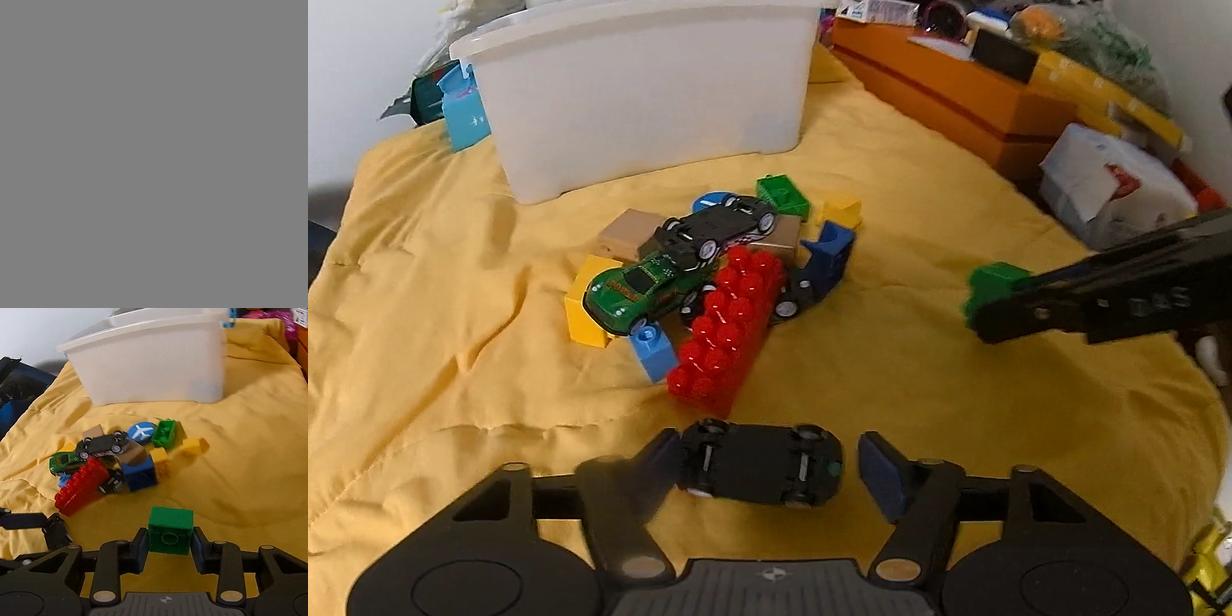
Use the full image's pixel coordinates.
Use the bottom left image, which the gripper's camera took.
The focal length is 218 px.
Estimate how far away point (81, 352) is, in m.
0.270
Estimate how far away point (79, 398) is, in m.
0.387
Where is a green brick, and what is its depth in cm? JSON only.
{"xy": [170, 530], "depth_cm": 12.8}
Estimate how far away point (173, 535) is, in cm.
13.1
